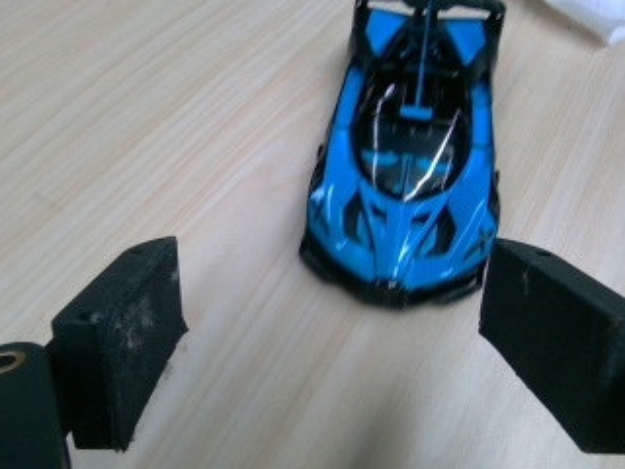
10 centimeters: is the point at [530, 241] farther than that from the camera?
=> yes
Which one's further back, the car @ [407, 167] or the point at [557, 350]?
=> the car @ [407, 167]
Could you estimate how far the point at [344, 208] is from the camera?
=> 0.152 meters
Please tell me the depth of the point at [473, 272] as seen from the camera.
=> 0.148 meters
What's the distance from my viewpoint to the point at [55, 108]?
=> 0.212 meters
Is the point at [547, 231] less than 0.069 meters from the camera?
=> no
